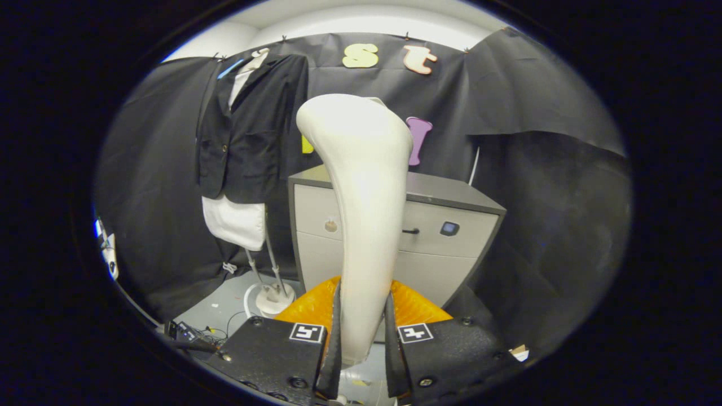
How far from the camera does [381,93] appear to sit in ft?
2.50

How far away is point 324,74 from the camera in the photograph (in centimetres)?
68.4

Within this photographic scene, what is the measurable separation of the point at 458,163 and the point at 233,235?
1.10 metres

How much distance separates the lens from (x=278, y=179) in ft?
1.61

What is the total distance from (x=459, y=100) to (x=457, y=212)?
2.784 ft

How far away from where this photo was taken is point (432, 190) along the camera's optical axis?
1.410 feet

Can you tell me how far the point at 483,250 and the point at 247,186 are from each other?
0.71 metres

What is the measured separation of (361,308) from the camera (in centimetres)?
9.6

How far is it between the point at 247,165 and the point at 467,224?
2.059 feet

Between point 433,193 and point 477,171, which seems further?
point 477,171

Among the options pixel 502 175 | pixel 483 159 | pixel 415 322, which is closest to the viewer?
pixel 415 322

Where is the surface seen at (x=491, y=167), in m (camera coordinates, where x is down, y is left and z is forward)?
(-0.197, -0.561, 0.657)

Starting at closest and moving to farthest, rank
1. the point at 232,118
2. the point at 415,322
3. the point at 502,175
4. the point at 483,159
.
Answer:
the point at 415,322 < the point at 232,118 < the point at 502,175 < the point at 483,159

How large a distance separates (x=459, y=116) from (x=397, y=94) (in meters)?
0.36

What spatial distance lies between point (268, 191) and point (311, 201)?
0.560ft

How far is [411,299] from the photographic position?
0.326 feet

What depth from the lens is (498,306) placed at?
48.3 cm

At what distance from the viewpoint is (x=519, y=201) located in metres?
0.47

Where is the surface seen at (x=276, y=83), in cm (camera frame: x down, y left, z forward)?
(-43.5, 27.7, 37.8)

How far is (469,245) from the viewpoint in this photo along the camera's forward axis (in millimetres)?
415

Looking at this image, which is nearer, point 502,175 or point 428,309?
point 428,309

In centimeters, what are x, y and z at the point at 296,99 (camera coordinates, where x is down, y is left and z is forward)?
(-37.2, 21.1, 43.3)

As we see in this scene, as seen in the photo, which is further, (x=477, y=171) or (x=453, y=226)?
(x=477, y=171)
